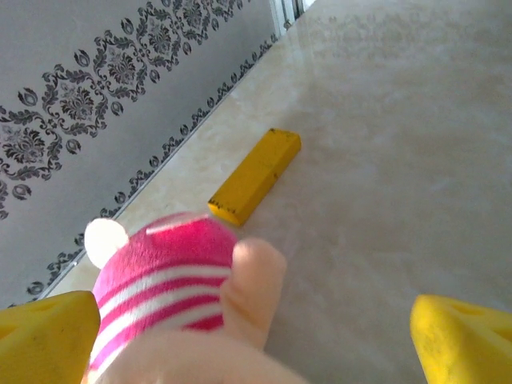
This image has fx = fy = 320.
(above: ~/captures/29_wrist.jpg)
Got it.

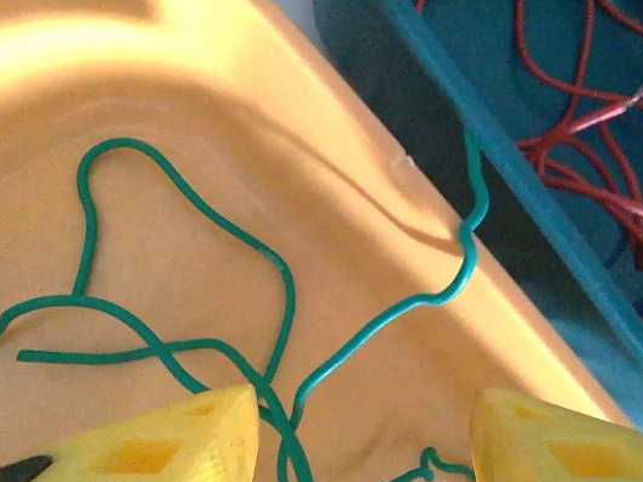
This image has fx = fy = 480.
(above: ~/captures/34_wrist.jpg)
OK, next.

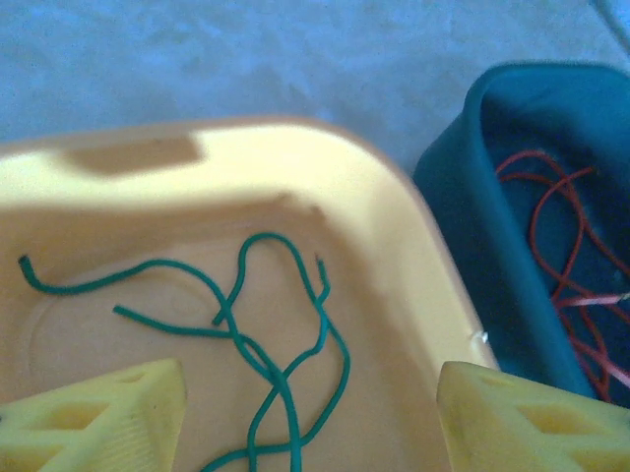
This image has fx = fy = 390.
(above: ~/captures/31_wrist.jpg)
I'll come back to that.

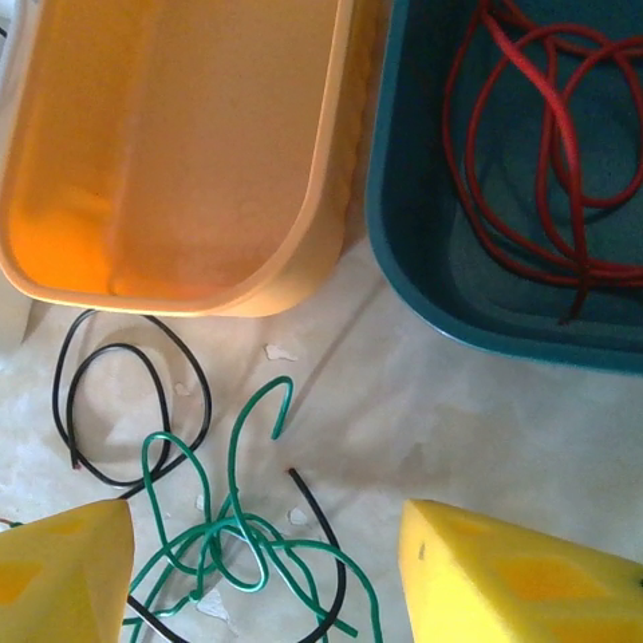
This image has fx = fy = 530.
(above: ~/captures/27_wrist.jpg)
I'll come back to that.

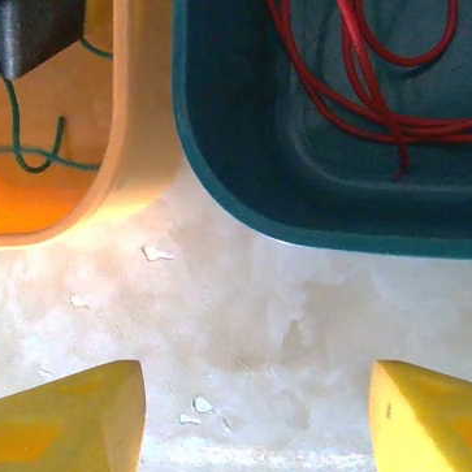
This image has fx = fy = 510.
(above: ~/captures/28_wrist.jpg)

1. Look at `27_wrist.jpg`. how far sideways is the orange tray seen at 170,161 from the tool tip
Close to 50 mm to the left.
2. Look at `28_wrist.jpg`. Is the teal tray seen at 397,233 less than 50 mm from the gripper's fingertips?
Nope.
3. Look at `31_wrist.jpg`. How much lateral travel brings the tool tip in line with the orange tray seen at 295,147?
6 mm to the left, roughly.
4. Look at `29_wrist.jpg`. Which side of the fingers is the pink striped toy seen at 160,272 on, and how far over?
Roughly 42 mm to the left for the pink striped toy seen at 160,272.
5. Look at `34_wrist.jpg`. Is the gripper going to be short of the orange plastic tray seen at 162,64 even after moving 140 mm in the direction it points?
Nope.
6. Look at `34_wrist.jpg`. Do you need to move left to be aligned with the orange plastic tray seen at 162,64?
Yep.
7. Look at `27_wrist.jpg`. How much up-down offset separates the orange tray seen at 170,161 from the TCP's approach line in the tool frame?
A correction of 29 mm up.
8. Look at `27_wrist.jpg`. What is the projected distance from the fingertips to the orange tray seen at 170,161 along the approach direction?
228 mm forward.
